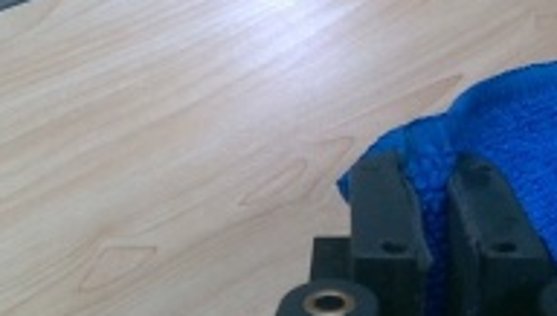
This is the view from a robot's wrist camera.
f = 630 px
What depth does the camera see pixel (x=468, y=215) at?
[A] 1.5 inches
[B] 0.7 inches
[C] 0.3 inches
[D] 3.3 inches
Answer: D
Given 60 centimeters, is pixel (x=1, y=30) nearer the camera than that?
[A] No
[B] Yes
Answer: B
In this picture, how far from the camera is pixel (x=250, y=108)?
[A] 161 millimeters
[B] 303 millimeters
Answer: B
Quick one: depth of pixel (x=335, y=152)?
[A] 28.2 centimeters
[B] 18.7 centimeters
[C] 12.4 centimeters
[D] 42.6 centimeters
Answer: A
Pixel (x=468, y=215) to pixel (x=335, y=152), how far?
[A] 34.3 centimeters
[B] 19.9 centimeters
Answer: B
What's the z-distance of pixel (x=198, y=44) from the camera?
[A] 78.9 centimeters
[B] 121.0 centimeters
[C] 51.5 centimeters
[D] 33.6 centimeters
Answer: D
